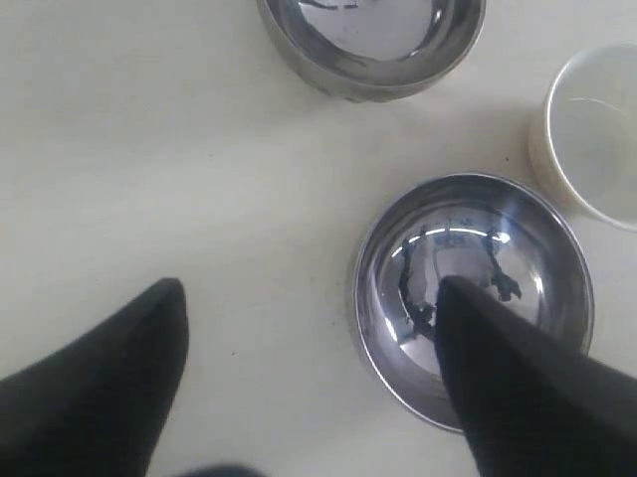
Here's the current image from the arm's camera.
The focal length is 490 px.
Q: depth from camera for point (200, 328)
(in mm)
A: 293 millimetres.
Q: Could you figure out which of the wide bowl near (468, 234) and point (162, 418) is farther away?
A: The wide bowl near (468, 234).
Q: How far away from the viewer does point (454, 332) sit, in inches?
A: 4.1 inches.
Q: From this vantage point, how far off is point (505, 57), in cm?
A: 37.3 centimetres.
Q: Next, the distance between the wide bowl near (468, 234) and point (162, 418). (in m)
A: 0.211 metres.
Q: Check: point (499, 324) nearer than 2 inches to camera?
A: No.
